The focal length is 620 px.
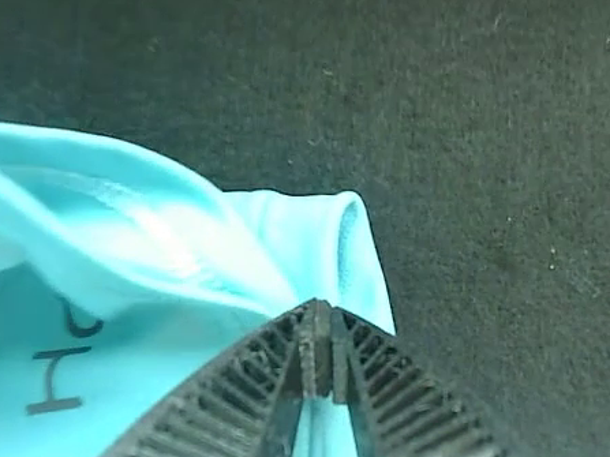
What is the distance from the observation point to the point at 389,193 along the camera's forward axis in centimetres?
16.1

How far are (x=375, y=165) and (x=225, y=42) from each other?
0.059m

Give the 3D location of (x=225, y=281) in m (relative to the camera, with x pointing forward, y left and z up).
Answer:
(0.149, 0.019, -0.013)

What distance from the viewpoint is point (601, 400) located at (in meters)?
0.141

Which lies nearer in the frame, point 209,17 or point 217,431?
point 217,431

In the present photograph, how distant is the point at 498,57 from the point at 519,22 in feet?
0.035

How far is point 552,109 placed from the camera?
0.153 meters

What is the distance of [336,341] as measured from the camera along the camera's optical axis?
0.117m

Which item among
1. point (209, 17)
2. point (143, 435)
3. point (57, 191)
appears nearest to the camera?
point (143, 435)

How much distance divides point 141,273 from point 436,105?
85 mm

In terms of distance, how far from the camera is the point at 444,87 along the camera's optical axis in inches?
6.36

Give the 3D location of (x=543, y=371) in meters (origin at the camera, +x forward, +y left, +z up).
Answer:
(0.145, -0.057, -0.034)

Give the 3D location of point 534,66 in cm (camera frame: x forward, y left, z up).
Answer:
(15.6, -5.9, 4.2)

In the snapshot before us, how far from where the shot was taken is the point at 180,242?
0.495 feet

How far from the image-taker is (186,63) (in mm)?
185

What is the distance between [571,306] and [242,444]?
0.091 m

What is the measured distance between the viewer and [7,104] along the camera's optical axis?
0.201 m

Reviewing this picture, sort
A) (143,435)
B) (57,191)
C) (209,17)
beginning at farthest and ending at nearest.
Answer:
(209,17), (57,191), (143,435)

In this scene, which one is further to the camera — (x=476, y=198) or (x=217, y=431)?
(x=476, y=198)

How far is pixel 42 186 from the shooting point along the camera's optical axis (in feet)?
0.467

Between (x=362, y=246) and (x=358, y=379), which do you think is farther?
(x=362, y=246)

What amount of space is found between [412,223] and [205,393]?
3.04 inches

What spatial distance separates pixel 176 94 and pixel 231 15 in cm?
2.8
